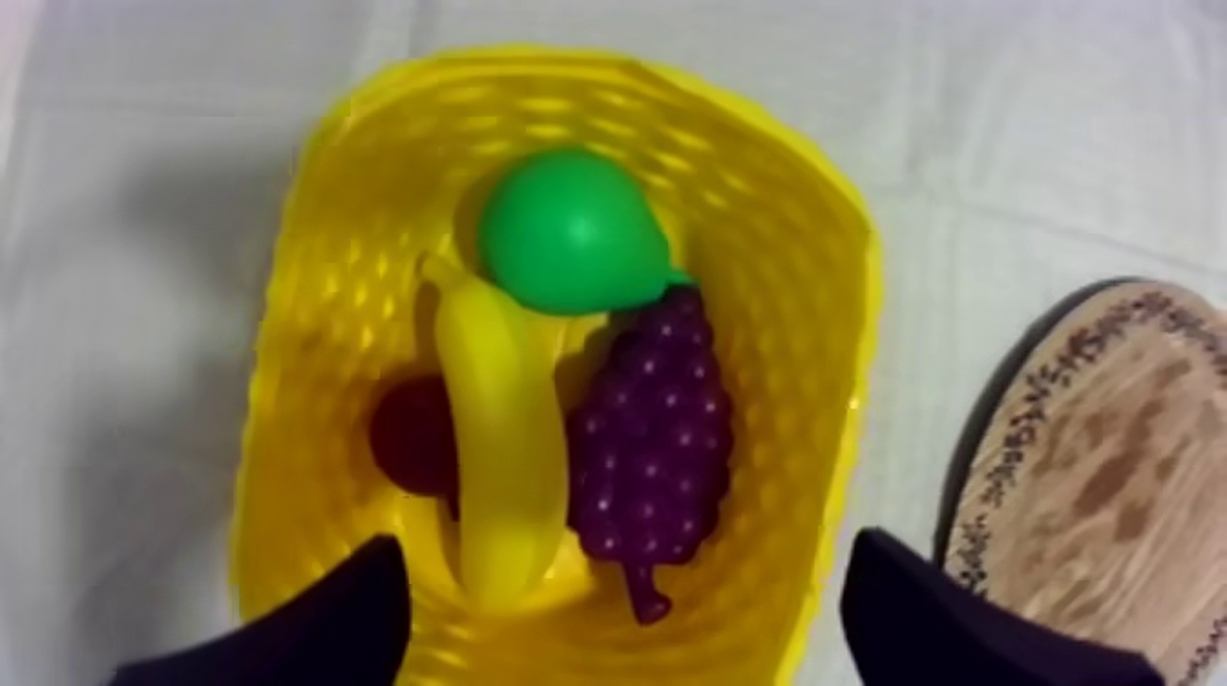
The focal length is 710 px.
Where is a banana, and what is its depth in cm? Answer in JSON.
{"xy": [499, 440], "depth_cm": 24.6}
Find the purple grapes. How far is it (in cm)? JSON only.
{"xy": [654, 447], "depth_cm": 27.1}
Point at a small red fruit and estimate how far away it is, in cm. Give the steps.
Pixel: (413, 440)
Edge pixels: (405, 383), (418, 493)
Size in the image = √((418 − 405)² + (493 − 383)²) = 111 px
True size ≈ 4.6 cm
Depth = focal length × true size ÷ size in the image = 710 × 4.6 ÷ 111 = 29.4 cm
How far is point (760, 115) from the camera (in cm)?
21.6
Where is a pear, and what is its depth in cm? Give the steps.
Pixel: (572, 228)
Edge pixels: (488, 280), (646, 200)
Size in the image = √((646 − 488)² + (280 − 200)²) = 177 px
True size ≈ 6.9 cm
Depth = focal length × true size ÷ size in the image = 710 × 6.9 ÷ 177 = 27.7 cm
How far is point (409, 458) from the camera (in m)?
0.274
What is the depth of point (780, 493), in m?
0.249
